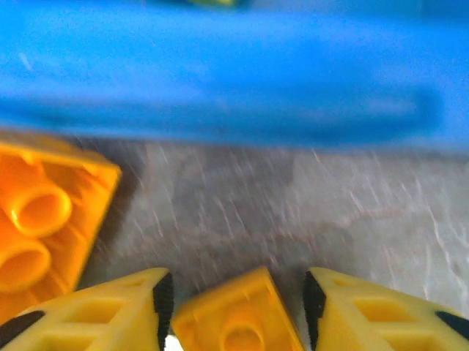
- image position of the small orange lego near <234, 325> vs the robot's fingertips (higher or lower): lower
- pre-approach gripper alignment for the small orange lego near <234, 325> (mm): 1 left, then 1 down
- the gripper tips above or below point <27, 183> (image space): below
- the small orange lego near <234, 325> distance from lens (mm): 80
